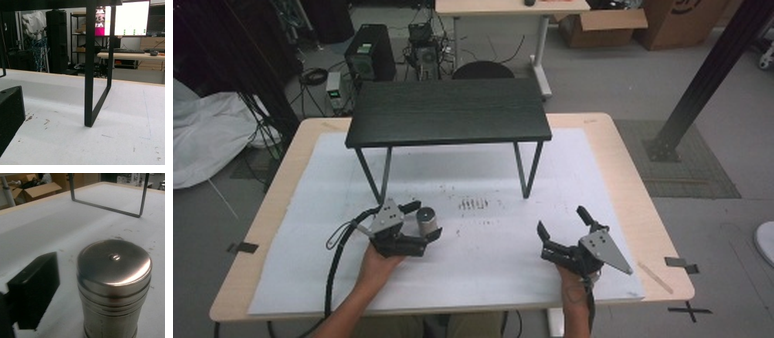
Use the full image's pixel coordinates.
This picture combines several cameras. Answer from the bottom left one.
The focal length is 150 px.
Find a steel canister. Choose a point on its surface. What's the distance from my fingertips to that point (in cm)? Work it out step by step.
Where the fingertips would meet: pixel (115, 265), depth ≈ 11.4 cm
Steel canister: pixel (114, 286), depth ≈ 6.6 cm
Forward = object depth − fingertip depth = 6.6 − 11.4 = -4.8 cm
Right of the fingertips ≈ -0.4 cm
Down from the fingertips ≈ 0.6 cm
Distance = √(forward² + right² + down²) = √((-4.8)² + (-0.4)² + 0.6²) = 4.9 cm
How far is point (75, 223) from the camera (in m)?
0.29
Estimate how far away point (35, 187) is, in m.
1.97
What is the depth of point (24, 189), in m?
1.89
